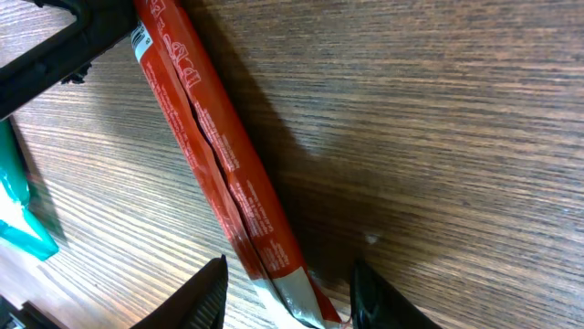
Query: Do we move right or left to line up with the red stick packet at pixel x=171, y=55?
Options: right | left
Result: left
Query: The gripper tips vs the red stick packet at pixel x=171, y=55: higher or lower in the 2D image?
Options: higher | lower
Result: lower
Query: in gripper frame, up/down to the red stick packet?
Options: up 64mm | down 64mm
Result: up 64mm
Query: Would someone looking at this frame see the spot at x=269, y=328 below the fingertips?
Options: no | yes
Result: yes
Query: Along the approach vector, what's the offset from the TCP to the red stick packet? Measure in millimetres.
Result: 19mm
